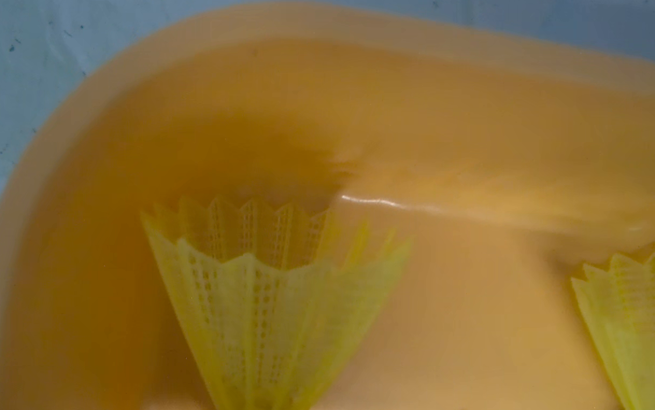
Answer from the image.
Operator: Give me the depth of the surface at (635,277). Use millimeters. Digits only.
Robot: 134
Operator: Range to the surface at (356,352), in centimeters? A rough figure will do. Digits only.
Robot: 12
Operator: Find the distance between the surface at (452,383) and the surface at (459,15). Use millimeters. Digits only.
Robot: 118
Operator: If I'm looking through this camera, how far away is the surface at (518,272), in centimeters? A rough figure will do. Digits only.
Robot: 13
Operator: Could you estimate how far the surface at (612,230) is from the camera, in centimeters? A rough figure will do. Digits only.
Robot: 14
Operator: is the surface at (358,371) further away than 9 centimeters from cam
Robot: Yes.
